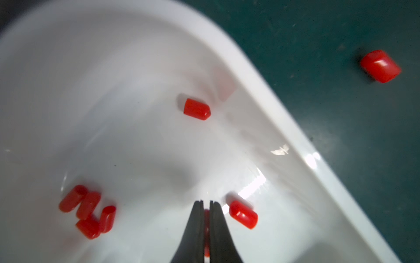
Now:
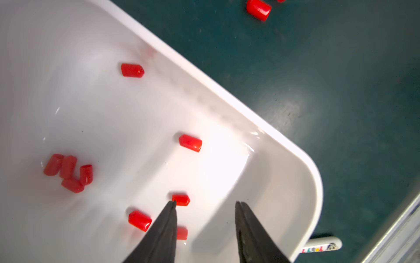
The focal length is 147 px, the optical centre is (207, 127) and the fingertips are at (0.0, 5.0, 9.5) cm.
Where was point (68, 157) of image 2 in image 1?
[92, 192]
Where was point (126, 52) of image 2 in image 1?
[194, 84]
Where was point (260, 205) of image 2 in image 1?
out of view
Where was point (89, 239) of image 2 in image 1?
out of view
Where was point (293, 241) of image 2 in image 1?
out of view
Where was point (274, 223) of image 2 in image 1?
out of view
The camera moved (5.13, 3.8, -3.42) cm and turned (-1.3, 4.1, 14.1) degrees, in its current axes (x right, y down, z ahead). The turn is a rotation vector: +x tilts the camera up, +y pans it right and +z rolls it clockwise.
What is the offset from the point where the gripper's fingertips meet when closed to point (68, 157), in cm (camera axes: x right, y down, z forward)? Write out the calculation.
In image 1: (92, 192)
Lens distortion: small
Corrected for the turn = (92, 192) rotated by (1.3, -4.1, -14.1) degrees = (96, 220)
Disparity in y = 220 - 157 = 63 px
Pixels from centre = 220 - 127 = 93 px
Depth = (focal length × move down - pixels from centre × move ahead) / disparity = (147 × 3.8 - 93 × (-3.42)) / 63 = (558.6 - (-318.06)) / 63 = 876.66 / 63 = 13.9 cm
Right of the camera ≈ -13.2 cm
Down from the camera ≈ 2.6 cm
Offset = (right, down, depth) - fingertips = (-13.2, 2.6, 13.9) - (0.0, 5.0, 9.5) = (-13.2, -2.4, 4.4) cm
Between the fingers? no
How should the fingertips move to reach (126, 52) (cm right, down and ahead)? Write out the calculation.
In image 1: (194, 84)
Lens distortion: small
Corrected for the turn = (194, 84) rotated by (1.3, -4.1, -14.1) degrees = (173, 86)
Disparity in x = 173 - 126 = 47 px
Pixels from centre = 173 - 207 = -34 px
Depth = (focal length × move right - pixels from centre × move ahead) / disparity = (147 × 5.13 - (-34) × (-3.42)) / 47 = (754.11 - 116.28) / 47 = 637.83 / 47 = 13.6 cm
Right of the camera ≈ -7.6 cm
Down from the camera ≈ -6.5 cm
Offset = (right, down, depth) - fingertips = (-7.6, -6.5, 13.6) - (0.0, 5.0, 9.5) = (-7.6, -11.5, 4.1) cm
Between the fingers? no
